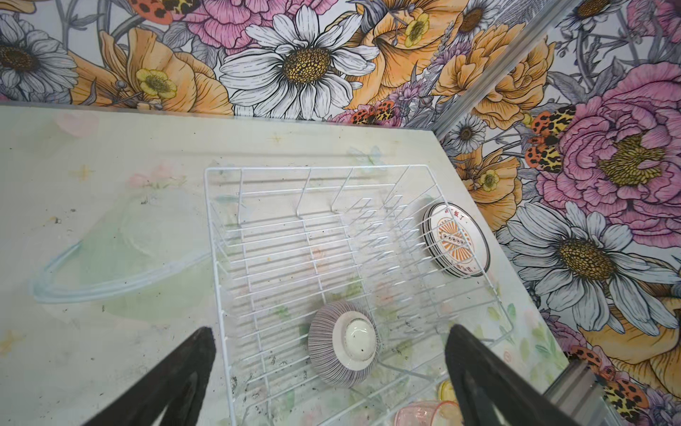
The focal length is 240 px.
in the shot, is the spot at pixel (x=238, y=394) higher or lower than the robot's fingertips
lower

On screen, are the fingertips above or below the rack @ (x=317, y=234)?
below

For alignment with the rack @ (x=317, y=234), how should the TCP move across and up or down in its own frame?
left 2.3 centimetres, then down 17.5 centimetres

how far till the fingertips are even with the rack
34.1 centimetres

